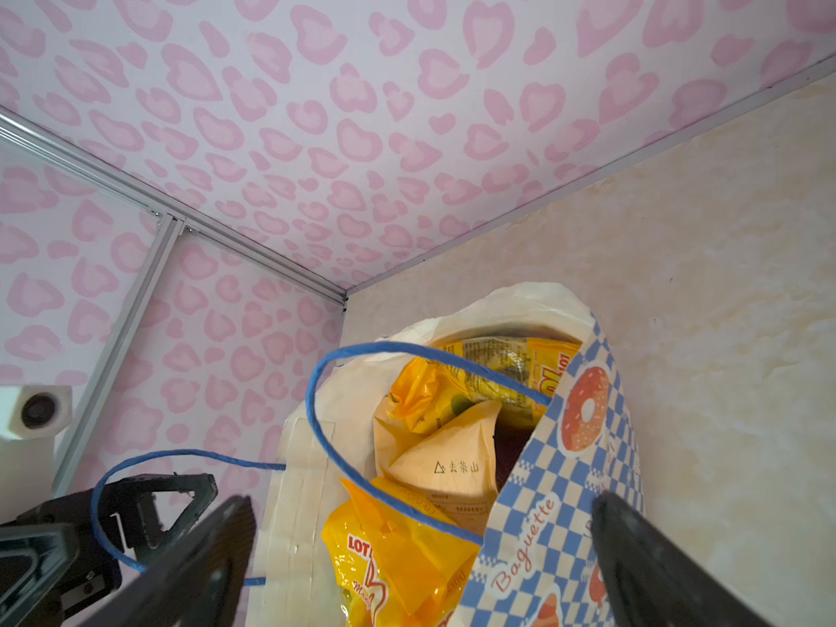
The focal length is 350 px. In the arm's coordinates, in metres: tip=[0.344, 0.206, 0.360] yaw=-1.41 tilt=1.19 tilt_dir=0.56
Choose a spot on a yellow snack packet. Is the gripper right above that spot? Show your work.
Yellow snack packet: pixel (403, 567)
Where the gripper would land: (688, 537)
Gap right in the image ≈ -0.120 m
Gap up in the image ≈ -0.017 m
Image right, in the arm's axes = (cos(yaw), sin(yaw)) = (cos(-1.41), sin(-1.41)) = (0.160, -0.987)
Image up, in the arm's axes = (-sin(yaw), cos(yaw)) = (0.987, 0.160)
Move = gap right × image right + gap up × image up = -0.120 × (0.160, -0.987) + (-0.017) × (0.987, 0.160) = (-0.036, 0.116) m
Goal = tip + move = (0.344, 0.206) + (-0.036, 0.116) = (0.308, 0.322) m
Length of the move = √((-0.036)² + 0.116²) = 0.121 m
Lined up (within 0.02 m)? 0.121 ≥ 0.02, so no
